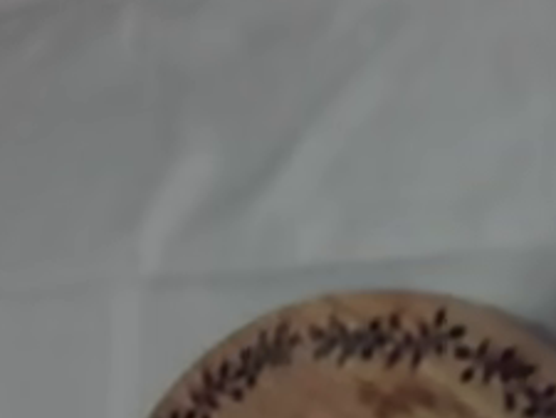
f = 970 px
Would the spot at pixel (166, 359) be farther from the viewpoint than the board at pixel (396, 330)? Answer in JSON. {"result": true}
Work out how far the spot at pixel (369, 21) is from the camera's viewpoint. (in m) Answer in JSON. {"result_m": 0.490}
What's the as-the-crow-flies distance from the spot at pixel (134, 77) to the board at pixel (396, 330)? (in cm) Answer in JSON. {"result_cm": 24.0}
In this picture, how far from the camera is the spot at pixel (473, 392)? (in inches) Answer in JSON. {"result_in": 15.5}
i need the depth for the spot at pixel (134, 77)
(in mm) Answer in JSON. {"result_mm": 565}
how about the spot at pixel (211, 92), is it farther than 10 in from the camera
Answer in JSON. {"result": true}
